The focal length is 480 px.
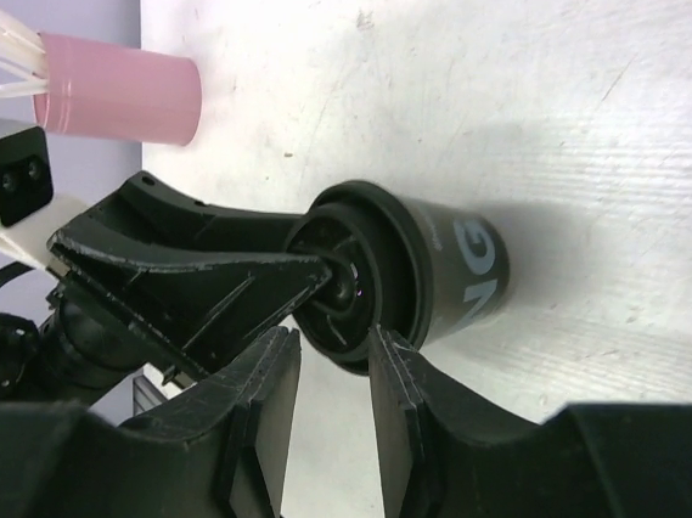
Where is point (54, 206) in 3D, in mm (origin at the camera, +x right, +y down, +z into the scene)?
(-149, -27, 239)

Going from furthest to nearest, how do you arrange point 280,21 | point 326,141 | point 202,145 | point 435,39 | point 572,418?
point 202,145 > point 280,21 > point 326,141 > point 435,39 > point 572,418

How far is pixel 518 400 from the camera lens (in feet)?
0.865

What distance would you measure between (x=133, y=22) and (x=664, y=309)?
30.07 inches

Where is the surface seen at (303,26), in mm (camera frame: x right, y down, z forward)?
(-35, -191, 389)

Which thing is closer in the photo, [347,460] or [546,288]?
[546,288]

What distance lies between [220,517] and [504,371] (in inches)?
9.12

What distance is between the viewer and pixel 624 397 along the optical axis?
0.223 meters

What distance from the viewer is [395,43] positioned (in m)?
0.316

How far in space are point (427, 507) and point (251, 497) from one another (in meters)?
0.033

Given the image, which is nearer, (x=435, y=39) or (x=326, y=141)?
(x=435, y=39)

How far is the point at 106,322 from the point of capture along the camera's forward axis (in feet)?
0.714

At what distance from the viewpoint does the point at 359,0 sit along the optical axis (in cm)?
33.9

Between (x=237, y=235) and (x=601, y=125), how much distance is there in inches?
7.41

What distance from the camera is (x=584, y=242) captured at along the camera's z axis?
232 mm

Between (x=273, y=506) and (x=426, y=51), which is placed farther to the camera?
(x=426, y=51)

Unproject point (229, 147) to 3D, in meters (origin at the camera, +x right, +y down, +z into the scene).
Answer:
(-0.123, -0.117, 0.499)

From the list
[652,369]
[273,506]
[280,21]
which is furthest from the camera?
[280,21]

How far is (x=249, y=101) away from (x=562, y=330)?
352 millimetres

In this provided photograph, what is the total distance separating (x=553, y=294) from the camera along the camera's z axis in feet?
0.805

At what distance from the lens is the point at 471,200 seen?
28.0cm

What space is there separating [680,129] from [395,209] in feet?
0.405

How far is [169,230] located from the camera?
0.262m
